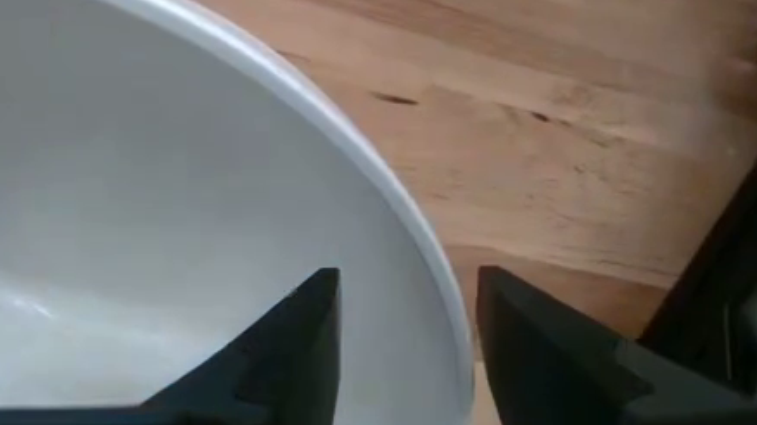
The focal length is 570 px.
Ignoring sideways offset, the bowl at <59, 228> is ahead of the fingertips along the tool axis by 37 mm.
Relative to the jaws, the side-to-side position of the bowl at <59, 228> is 90 mm to the left.
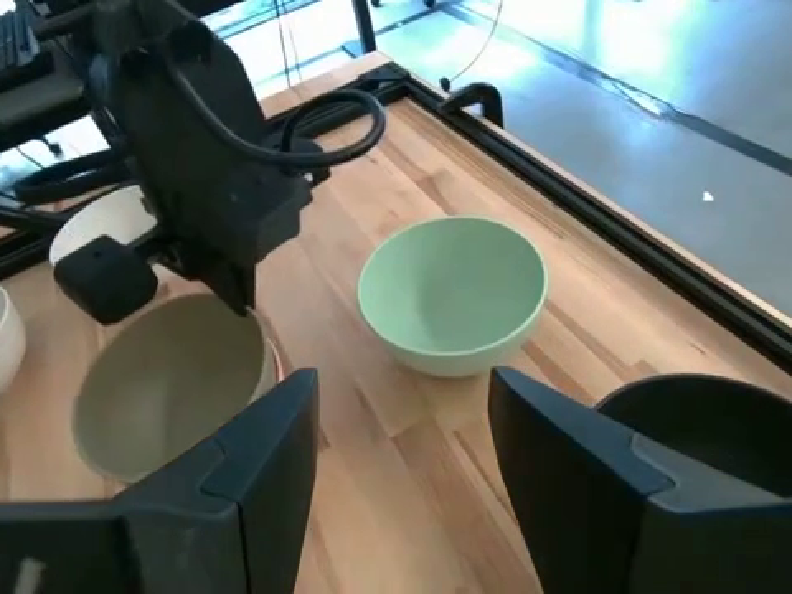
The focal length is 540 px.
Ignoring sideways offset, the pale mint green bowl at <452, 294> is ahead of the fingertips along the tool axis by 374 mm.
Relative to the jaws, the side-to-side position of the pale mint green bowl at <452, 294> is 75 mm to the right.
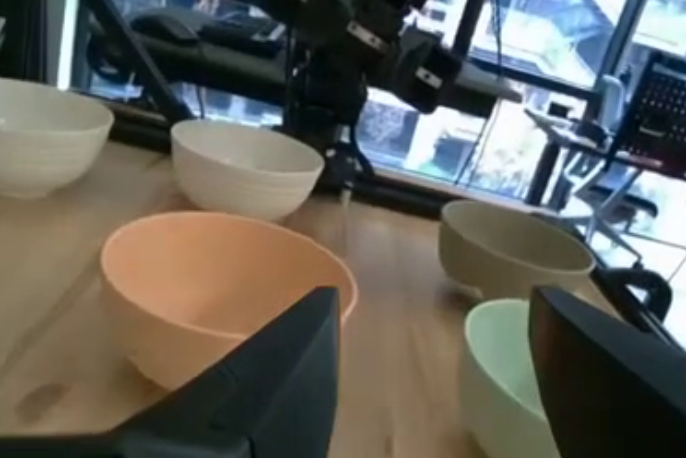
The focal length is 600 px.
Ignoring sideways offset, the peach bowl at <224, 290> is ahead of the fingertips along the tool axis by 272 mm.
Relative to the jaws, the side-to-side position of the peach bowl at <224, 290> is 123 mm to the left.
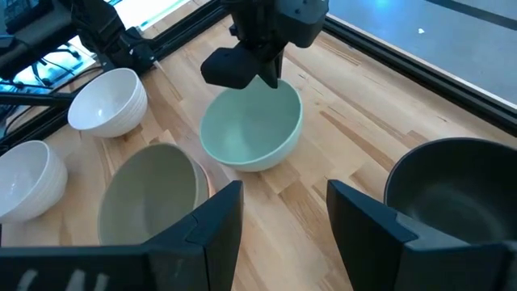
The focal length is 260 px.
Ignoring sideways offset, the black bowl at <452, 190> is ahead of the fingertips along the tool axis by 165 mm.
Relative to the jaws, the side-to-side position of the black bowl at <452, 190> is 204 mm to the right.
